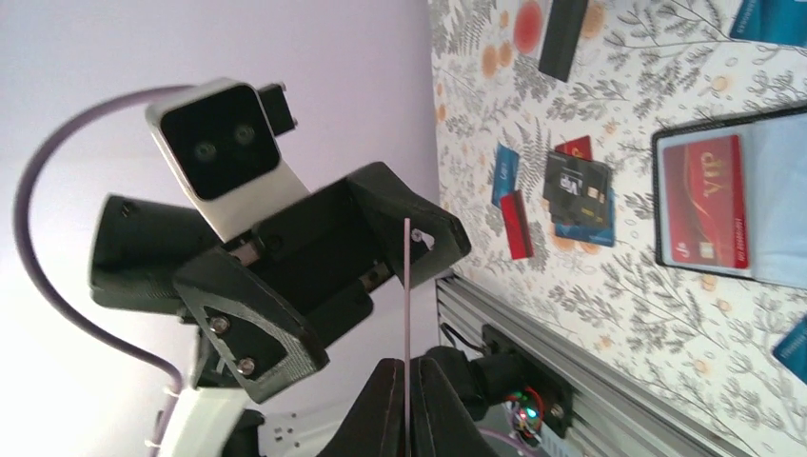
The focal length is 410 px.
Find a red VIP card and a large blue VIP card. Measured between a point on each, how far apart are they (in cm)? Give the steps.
Red VIP card: pixel (704, 189), depth ≈ 27.5 cm
Large blue VIP card: pixel (772, 19), depth ≈ 23.5 cm
Difference in the image plane ≈ 9.5 cm
Depth difference = 27.5 - 23.5 = 4.0 cm
Distance = √(difference in the image plane² + depth difference²) = √(9.5² + 4.0²) = 10.3 cm
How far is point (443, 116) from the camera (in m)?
0.701
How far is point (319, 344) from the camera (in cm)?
12.0
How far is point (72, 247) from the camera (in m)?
0.624
